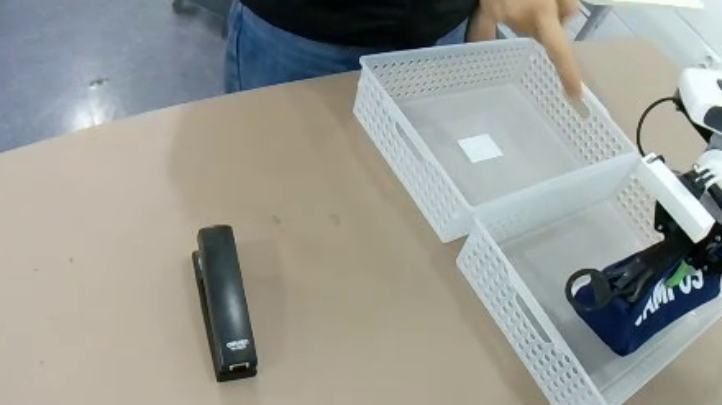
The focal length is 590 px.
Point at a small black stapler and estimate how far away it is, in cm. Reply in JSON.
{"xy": [217, 268], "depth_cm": 42.6}
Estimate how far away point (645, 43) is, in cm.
105.5
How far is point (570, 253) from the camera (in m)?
0.656
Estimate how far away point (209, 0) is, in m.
1.817
